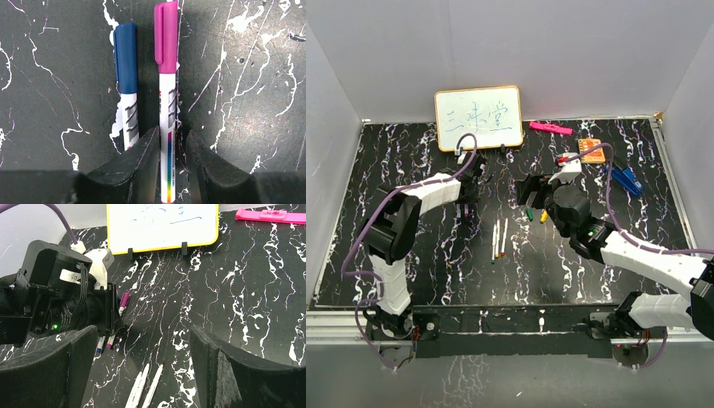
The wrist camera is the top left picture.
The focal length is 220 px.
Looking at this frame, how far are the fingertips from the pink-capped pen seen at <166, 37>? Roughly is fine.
0.06 metres

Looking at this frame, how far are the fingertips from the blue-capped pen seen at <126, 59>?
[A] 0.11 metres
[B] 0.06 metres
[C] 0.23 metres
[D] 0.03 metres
B

